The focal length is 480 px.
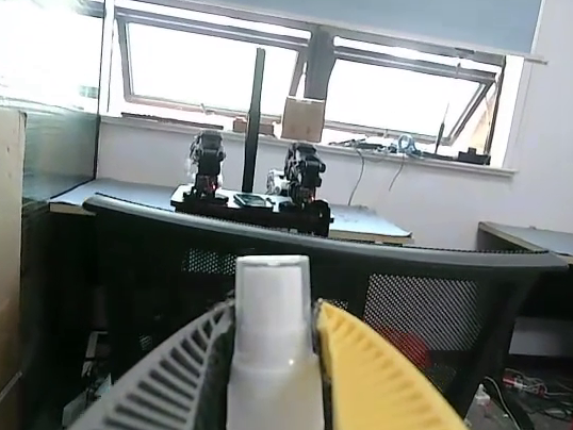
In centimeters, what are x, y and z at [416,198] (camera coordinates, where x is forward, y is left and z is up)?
(221.6, -59.5, 7.5)

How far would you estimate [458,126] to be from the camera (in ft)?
7.51

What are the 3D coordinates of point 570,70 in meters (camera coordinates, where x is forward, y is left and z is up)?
(2.172, -1.262, 0.642)

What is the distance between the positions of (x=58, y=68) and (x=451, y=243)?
1.77 metres

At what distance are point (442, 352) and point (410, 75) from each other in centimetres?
188.1

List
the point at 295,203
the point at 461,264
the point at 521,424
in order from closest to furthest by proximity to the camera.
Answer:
the point at 461,264 → the point at 295,203 → the point at 521,424

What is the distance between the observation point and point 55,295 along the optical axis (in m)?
1.54

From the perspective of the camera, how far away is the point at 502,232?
6.943 ft

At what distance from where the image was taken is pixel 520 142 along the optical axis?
221.8cm

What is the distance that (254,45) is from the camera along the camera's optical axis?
210.0 cm

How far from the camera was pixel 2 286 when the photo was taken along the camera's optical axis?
112.3 centimetres

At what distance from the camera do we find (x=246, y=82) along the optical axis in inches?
84.29

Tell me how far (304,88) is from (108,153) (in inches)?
35.09

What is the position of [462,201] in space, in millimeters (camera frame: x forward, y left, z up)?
(2240, -809, 61)

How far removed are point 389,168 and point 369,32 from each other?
593 mm

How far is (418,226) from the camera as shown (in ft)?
7.33

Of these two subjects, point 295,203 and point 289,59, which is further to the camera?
point 289,59

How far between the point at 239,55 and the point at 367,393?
2.16 metres

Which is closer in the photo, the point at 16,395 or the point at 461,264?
the point at 461,264

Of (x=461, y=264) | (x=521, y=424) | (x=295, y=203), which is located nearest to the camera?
(x=461, y=264)

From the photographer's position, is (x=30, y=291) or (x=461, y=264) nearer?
(x=461, y=264)

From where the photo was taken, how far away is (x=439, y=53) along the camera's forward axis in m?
2.17

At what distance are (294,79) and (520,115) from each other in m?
1.02
